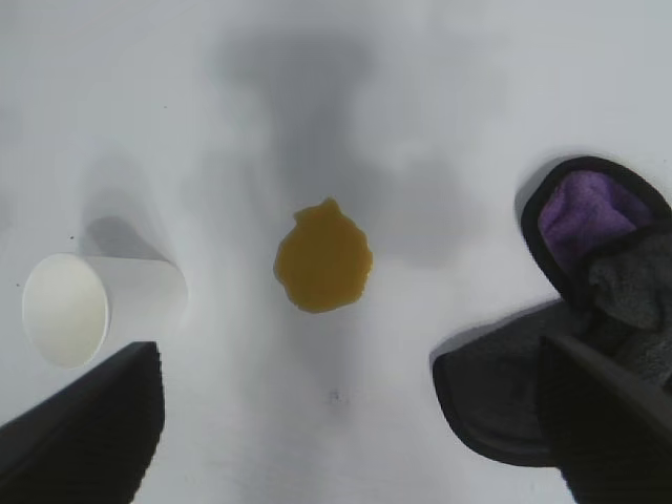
Prompt: From the camera's viewpoint, on which side of the stain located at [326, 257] is the cup located: right or left?
Response: left

Prompt: If you numbered the stain and the cup from right to left, which would get number 1: the cup or the stain?
Response: the stain

